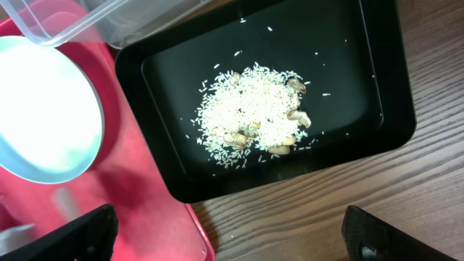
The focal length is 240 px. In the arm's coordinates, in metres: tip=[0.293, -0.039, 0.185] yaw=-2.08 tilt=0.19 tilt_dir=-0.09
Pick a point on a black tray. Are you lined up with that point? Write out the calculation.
Black tray: pixel (363, 116)
Spot straight below the gripper: (243, 120)
Offset right in the image ≈ 0.136 m
Offset up in the image ≈ 0.008 m
Image right, in the arm's axes = (cos(yaw), sin(yaw)) = (cos(-2.08), sin(-2.08)) = (-0.487, -0.873)
Image up, in the arm's axes = (-sin(yaw), cos(yaw)) = (0.873, -0.487)
Move = offset right × image right + offset up × image up = 0.136 × (-0.487, -0.873) + 0.008 × (0.873, -0.487) = (-0.059, -0.123) m
New position = tip + move = (0.293, -0.039) + (-0.059, -0.123) = (0.234, -0.162) m
Length of the move = √((-0.059)² + (-0.123)²) = 0.136 m
Lined up (within 0.02 m)? 0.136 ≥ 0.02, so no
